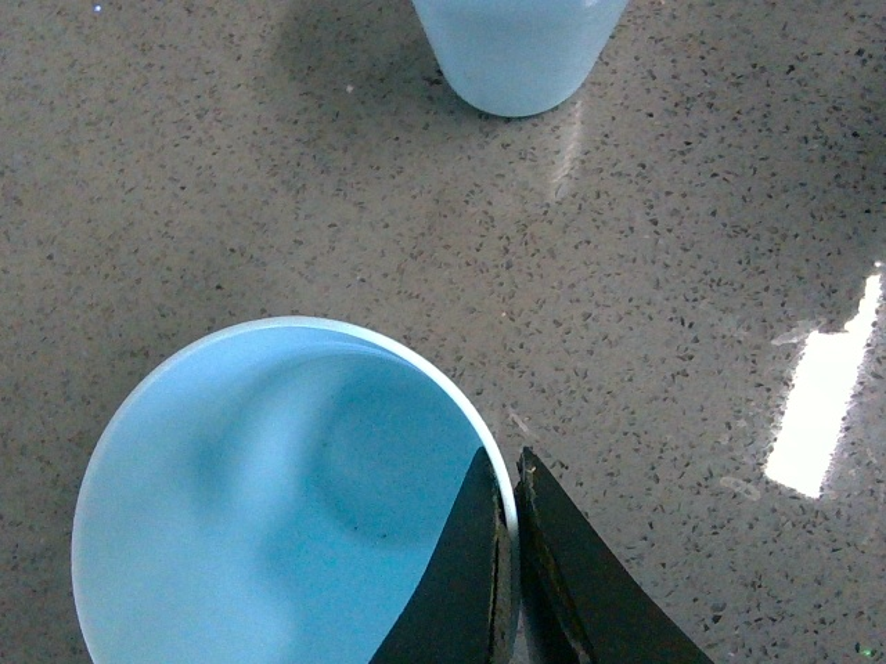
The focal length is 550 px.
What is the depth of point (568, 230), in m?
0.19
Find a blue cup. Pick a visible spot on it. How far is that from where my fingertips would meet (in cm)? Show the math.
Where the fingertips would meet: at (491, 456), depth ~ 10.2 cm
Blue cup: at (278, 513), depth ~ 14.7 cm
Forward = object depth - fingertip depth = 14.7 - 10.2 = 4.5 cm
Right of the fingertips ~ -5.3 cm
Down from the fingertips ~ 2.5 cm
Straight-line distance = sqrt(forward**2 + right**2 + down**2) = sqrt(4.5**2 + (-5.3)**2 + 2.5**2) = 7.4 cm
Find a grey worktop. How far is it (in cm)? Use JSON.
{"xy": [209, 181], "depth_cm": 20.9}
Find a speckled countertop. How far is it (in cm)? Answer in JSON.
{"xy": [692, 249], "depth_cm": 18.8}
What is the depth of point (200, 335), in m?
0.20
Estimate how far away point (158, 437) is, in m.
0.10
